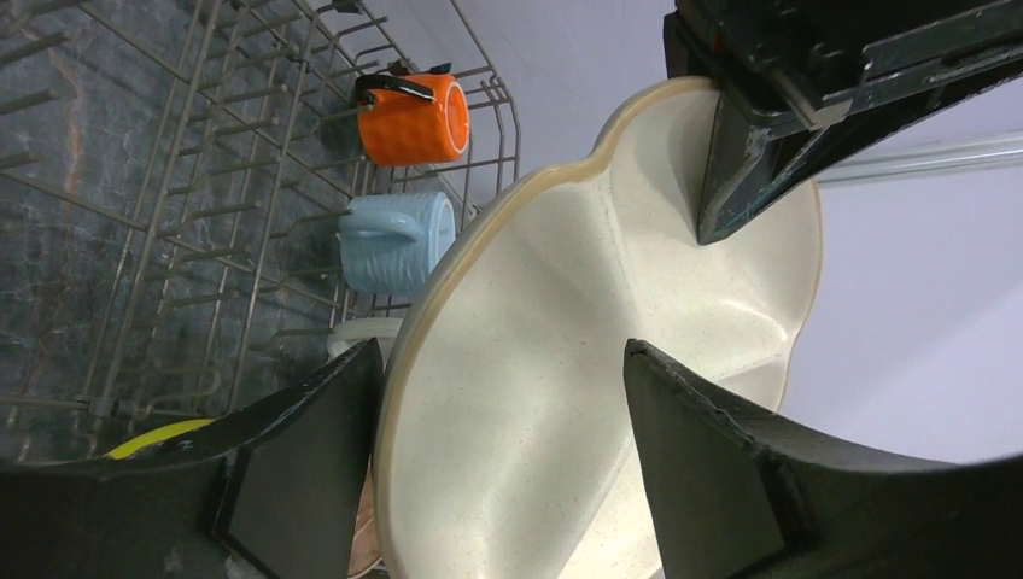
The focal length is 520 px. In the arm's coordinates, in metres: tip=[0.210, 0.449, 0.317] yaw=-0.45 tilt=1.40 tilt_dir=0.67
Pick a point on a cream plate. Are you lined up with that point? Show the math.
Cream plate: pixel (577, 270)
Going straight down, the gripper lands at: (503, 349)
Offset right in the image ~ 0.002 m
Offset up in the image ~ 0.022 m
Image right, in the arm's axes = (cos(yaw), sin(yaw)) = (cos(-0.45), sin(-0.45)) = (0.900, -0.435)
Image up, in the arm's axes = (-sin(yaw), cos(yaw)) = (0.435, 0.900)
Move = offset right * image right + offset up * image up = 0.002 * (0.900, -0.435) + 0.022 * (0.435, 0.900) = (0.011, 0.019) m
New position = tip + move = (0.210, 0.449) + (0.011, 0.019) = (0.221, 0.468) m
Distance to move = sqrt(0.011**2 + 0.019**2) = 0.022 m
Lined up (within 0.02 m)? 0.022 >= 0.02, so no
